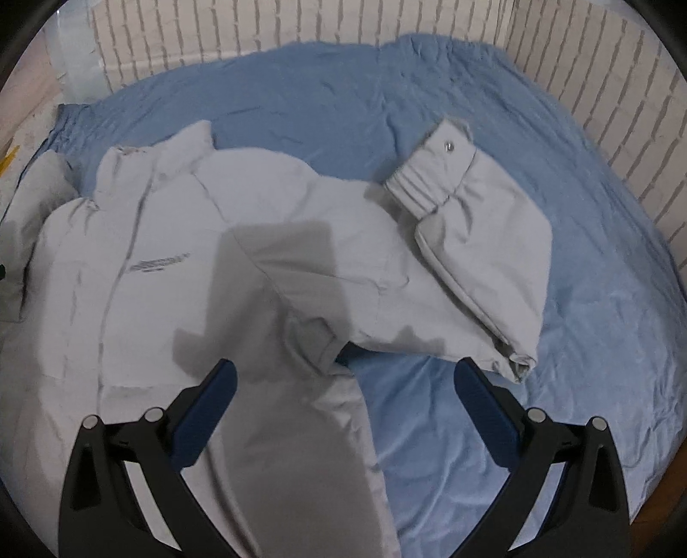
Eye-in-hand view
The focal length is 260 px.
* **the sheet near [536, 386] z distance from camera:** 7.4 inches
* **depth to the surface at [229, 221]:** 9.1 inches
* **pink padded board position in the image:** No pink padded board visible
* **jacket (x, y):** [241, 257]
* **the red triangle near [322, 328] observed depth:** Not found
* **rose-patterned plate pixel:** Not visible
